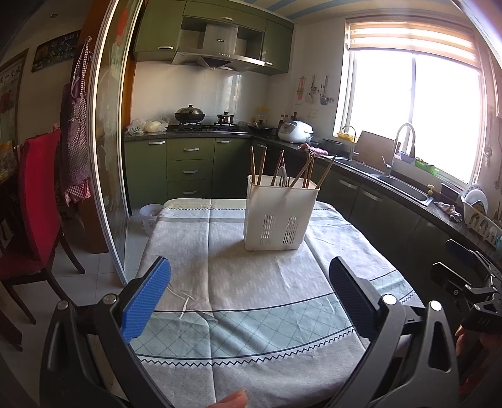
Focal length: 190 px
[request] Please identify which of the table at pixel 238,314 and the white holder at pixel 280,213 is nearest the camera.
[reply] table
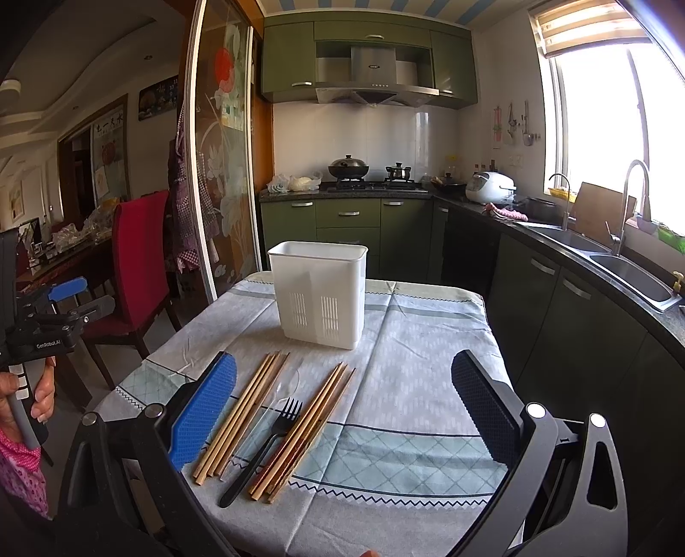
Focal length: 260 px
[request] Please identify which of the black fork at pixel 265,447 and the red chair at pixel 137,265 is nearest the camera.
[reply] black fork
